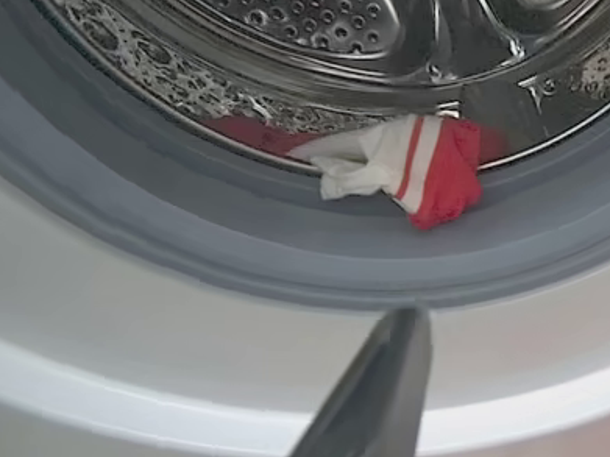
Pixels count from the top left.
- If I'm looking through this camera, how far away is pixel (503, 261)?
A) 11 inches
B) 25 inches
C) 113 inches
D) 53 inches
- A
- If I'm looking through this camera, how far away is pixel (457, 371)?
A) 20 inches
B) 13 inches
- B
- If I'm looking through this camera, how far away is pixel (44, 141)?
A) 11 inches
B) 18 inches
C) 6 inches
- A
- If I'm looking through this camera, how far away is pixel (297, 237)?
A) 3 inches
B) 12 inches
C) 8 inches
D) 5 inches
- B
- If I'm looking through this camera, how far away is pixel (226, 276)?
A) 12 inches
B) 7 inches
C) 21 inches
- A
- If I'm looking through this camera, how far away is pixel (479, 181)?
A) 13 inches
B) 27 inches
C) 19 inches
D) 9 inches
- A
- Report the point-to-point distance between pixel (226, 276) and pixel (44, 141).
A) 2 inches
B) 1 inch
C) 3 inches
- C
- Please report the distance between the lens and pixel (553, 184).
A) 7 inches
B) 4 inches
C) 12 inches
D) 20 inches
- C
